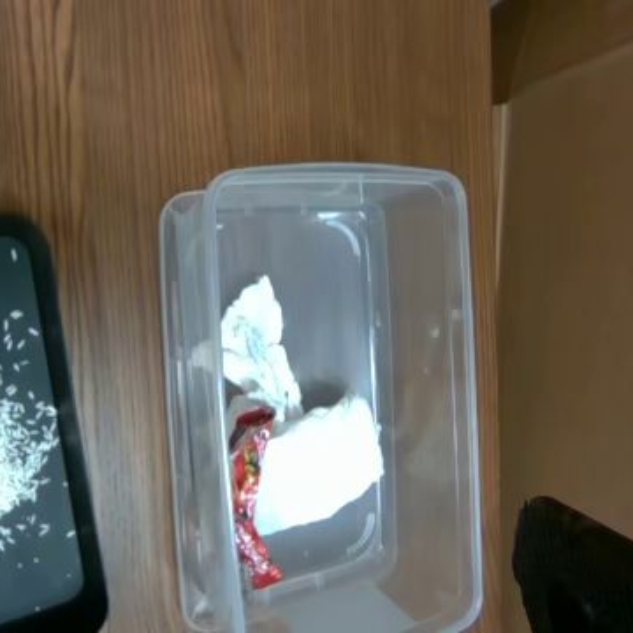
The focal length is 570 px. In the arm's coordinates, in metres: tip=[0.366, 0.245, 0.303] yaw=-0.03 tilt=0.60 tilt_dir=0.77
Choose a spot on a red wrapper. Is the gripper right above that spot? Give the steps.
Red wrapper: at (254, 422)
Going straight down, the gripper lands at: (41, 353)
Offset right in the picture: about 0.127 m
Offset up in the picture: about -0.045 m
Picture right, in the arm's axes = (cos(yaw), sin(yaw)) = (cos(-0.03), sin(-0.03)) = (1.000, -0.030)
Picture up, in the arm's axes = (-sin(yaw), cos(yaw)) = (0.030, 1.000)
Move = offset right * picture right + offset up * picture up = 0.127 * (1.000, -0.030) + (-0.045) * (0.030, 1.000) = (0.126, -0.049) m
Target = tip + move = (0.366, 0.245) + (0.126, -0.049) = (0.492, 0.196) m
Length of the move = sqrt(0.126^2 + (-0.049)^2) = 0.135 m
Lined up (within 0.02 m)? 0.135 >= 0.02, so no
